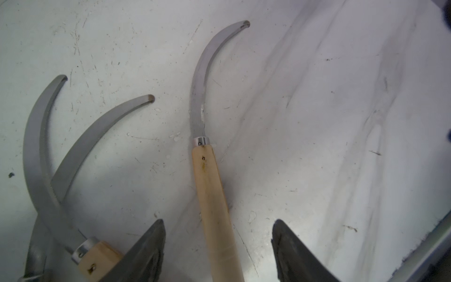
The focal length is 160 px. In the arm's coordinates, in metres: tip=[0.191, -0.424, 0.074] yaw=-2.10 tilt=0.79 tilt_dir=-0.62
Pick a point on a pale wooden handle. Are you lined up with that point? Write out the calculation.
Pale wooden handle: pixel (209, 190)
Going straight down, the gripper lands at: (218, 220)
Gap right in the picture ≈ -0.008 m
Gap up in the picture ≈ 0.021 m
Picture right, in the arm's axes = (cos(yaw), sin(yaw)) = (cos(-2.10), sin(-2.10)) = (-0.505, -0.863)
Picture up, in the arm's axes = (-sin(yaw), cos(yaw)) = (0.863, -0.505)
Move = gap right × picture right + gap up × picture up = -0.008 × (-0.505, -0.863) + 0.021 × (0.863, -0.505) = (0.022, -0.004) m
Goal = tip + move = (0.191, -0.424) + (0.022, -0.004) = (0.213, -0.428) m
Distance to move = √(0.022² + (-0.004)²) = 0.022 m
Lined up (within 0.02 m)? 0.022 ≥ 0.02, so no
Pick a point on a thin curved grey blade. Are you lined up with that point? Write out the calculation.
Thin curved grey blade: pixel (199, 80)
Going straight down, the gripper lands at: (218, 220)
Gap right in the picture ≈ -0.021 m
Gap up in the picture ≈ 0.133 m
Picture right, in the arm's axes = (cos(yaw), sin(yaw)) = (cos(-2.10), sin(-2.10)) = (-0.505, -0.863)
Picture up, in the arm's axes = (-sin(yaw), cos(yaw)) = (0.863, -0.505)
Move = gap right × picture right + gap up × picture up = -0.021 × (-0.505, -0.863) + 0.133 × (0.863, -0.505) = (0.125, -0.049) m
Goal = tip + move = (0.191, -0.424) + (0.125, -0.049) = (0.316, -0.473) m
Distance to move = √(0.125² + (-0.049)²) = 0.134 m
Lined up (within 0.02 m)? 0.134 ≥ 0.02, so no
